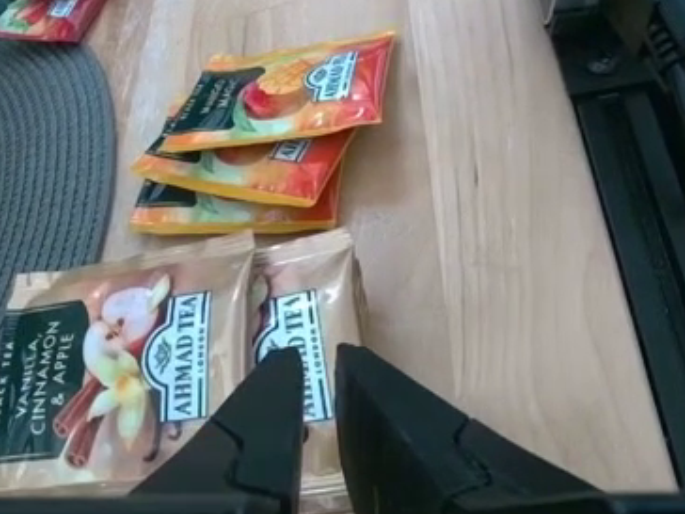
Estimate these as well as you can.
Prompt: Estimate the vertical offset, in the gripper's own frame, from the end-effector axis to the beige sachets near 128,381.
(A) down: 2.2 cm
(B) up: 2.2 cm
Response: A

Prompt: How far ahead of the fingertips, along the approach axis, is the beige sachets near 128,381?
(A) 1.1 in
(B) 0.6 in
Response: A

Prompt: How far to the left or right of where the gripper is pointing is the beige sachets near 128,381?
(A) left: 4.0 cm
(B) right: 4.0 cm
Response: A

